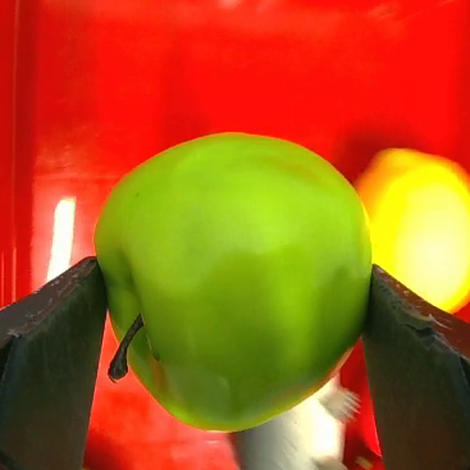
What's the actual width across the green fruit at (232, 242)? Best guess: 7.0 cm.
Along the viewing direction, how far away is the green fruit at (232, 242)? Somewhere near 10.8 cm.
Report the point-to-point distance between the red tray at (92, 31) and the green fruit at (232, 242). Approximately 20.5 cm.
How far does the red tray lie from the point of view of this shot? 26.7 cm from the camera.
